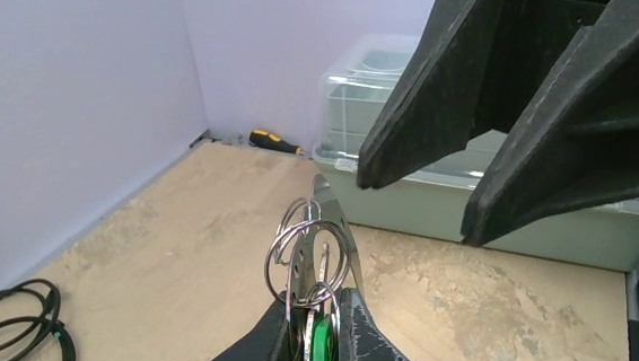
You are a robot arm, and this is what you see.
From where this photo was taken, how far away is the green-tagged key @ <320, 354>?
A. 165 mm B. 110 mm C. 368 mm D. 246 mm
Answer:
B. 110 mm
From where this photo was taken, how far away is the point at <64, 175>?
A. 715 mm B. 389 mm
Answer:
A. 715 mm
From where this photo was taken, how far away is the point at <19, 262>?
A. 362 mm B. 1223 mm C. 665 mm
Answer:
C. 665 mm
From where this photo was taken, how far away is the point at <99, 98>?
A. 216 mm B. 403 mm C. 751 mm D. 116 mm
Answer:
C. 751 mm
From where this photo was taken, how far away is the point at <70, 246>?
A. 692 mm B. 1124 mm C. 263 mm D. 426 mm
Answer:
A. 692 mm
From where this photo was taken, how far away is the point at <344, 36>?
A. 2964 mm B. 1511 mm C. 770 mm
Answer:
C. 770 mm
